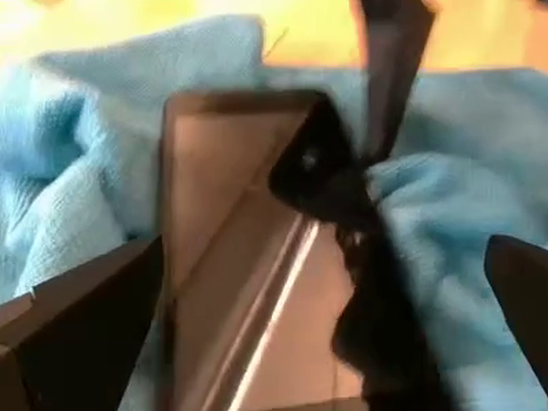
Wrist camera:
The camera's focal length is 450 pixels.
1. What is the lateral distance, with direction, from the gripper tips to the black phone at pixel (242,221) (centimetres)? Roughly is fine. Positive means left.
3
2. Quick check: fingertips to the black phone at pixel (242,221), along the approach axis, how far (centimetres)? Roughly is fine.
6
